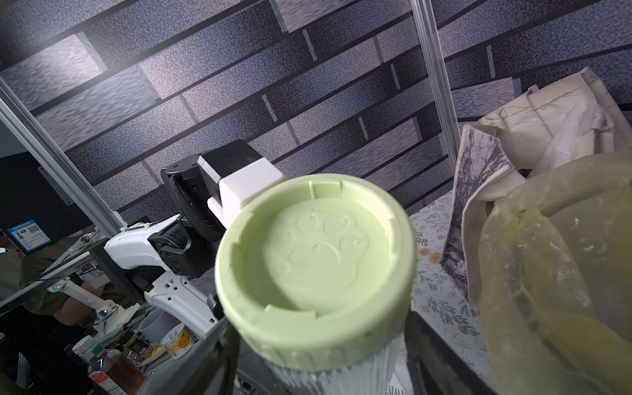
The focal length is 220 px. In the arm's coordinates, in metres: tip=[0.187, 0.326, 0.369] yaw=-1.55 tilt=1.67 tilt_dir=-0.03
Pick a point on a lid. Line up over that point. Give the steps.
Lid: at (315, 260)
Where the gripper would land: (320, 325)
Offset right in the image ≈ 0.012 m (measured parallel to the ground, though from here the point appears left of the landing spot)
Offset up in the image ≈ -0.002 m
Image right, in the arm's axes = (cos(yaw), sin(yaw)) = (cos(-1.55), sin(-1.55)) = (0.021, -1.000)
Image up, in the arm's axes = (-sin(yaw), cos(yaw)) = (1.000, 0.021)
Move = offset right × image right + offset up × image up = 0.012 × (0.021, -1.000) + (-0.002) × (1.000, 0.021) = (-0.002, -0.012) m
Goal = tip + move = (0.187, 0.326) + (-0.002, -0.012) = (0.185, 0.314) m
Distance to move = √((-0.002)² + (-0.012)²) = 0.012 m
Lined up already (within 0.02 m)? 0.012 < 0.02, so yes
